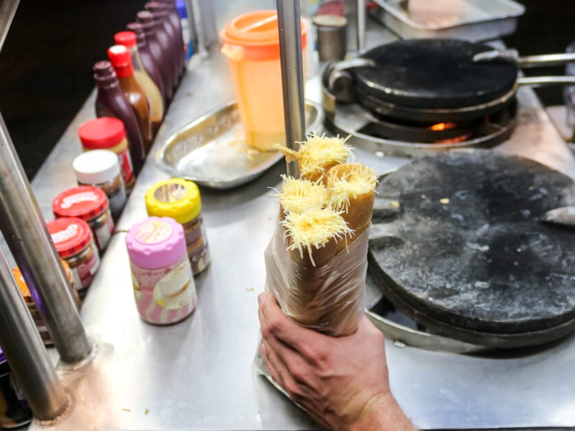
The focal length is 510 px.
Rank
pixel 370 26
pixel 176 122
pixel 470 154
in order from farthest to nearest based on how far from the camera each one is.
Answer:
pixel 370 26
pixel 176 122
pixel 470 154

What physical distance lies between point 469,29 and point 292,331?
64.1 inches

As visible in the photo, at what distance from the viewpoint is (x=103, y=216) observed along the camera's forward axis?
3.61 feet

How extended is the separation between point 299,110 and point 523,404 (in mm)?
591

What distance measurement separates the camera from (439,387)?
84cm

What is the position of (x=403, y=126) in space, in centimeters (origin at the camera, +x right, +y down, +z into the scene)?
(34, -26, 146)

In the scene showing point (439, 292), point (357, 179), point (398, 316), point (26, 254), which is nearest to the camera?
point (357, 179)

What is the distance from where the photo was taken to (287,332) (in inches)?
29.0

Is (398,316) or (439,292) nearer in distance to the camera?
(439,292)

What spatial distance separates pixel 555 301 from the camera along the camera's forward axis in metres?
0.84

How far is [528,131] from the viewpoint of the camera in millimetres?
1467

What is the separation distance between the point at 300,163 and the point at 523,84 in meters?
1.10

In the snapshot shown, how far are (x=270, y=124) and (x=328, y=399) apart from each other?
831mm

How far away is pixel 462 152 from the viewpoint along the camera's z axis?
1.25 metres

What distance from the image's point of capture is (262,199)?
1.28 m

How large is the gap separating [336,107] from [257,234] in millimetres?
590

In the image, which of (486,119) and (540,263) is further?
(486,119)

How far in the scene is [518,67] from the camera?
1.50 m

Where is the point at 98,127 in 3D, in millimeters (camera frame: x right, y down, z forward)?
(-456, -212, 1239)

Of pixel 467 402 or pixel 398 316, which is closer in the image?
pixel 467 402

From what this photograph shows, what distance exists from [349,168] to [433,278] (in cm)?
39

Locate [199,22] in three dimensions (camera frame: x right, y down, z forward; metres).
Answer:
(-0.35, -0.77, 2.03)

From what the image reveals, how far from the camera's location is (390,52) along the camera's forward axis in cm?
161
